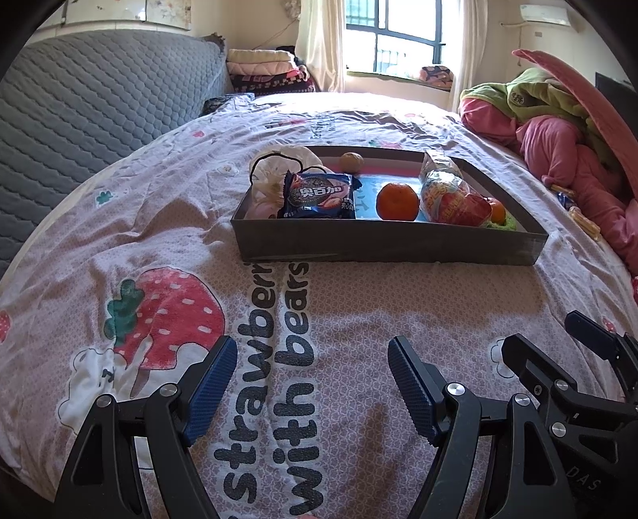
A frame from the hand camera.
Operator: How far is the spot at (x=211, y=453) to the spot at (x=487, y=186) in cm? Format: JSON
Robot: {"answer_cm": 41.0}
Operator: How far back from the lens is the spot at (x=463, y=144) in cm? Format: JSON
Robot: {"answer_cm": 53.6}
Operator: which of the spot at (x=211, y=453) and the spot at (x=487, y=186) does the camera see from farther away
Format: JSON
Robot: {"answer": "spot at (x=487, y=186)"}
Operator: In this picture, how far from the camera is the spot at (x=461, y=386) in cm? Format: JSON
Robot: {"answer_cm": 6.9}
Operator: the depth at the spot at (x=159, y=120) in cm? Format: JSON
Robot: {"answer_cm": 70.8}
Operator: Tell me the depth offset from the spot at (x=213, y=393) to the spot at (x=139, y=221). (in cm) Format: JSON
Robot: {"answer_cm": 17.1}
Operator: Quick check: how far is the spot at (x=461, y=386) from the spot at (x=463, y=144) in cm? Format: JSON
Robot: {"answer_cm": 68.0}
